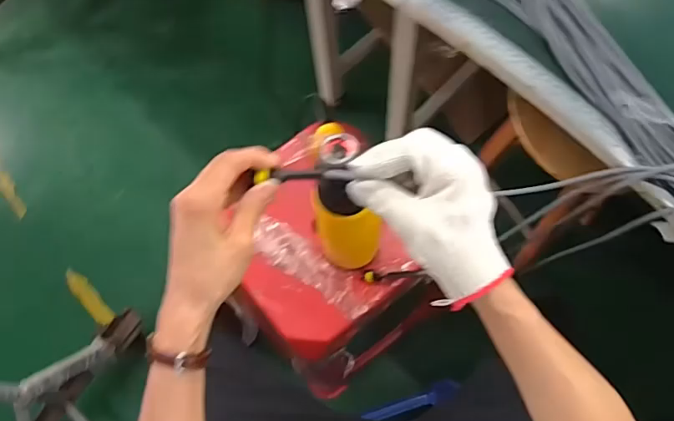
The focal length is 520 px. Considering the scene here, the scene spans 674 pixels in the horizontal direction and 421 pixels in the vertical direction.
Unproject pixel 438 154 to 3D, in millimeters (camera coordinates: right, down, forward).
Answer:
(75, -42, 377)

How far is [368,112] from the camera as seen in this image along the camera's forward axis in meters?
1.380

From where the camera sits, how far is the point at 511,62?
459 millimetres

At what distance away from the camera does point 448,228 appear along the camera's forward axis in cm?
36.0

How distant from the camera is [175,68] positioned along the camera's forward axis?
1.286 metres

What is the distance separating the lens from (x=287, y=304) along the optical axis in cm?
66.6

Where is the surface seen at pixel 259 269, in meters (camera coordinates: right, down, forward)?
(-0.104, 0.079, 0.686)

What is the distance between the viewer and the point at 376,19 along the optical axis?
3.763 ft

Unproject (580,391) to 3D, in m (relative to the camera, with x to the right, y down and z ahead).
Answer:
(0.184, 0.132, 0.338)

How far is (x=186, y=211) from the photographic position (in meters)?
0.354

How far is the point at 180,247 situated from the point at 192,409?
12.0cm

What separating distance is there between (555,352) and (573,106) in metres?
0.229

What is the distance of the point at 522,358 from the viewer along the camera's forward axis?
14.34 inches

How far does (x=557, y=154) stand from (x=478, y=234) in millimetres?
432

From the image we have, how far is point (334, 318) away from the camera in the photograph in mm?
662
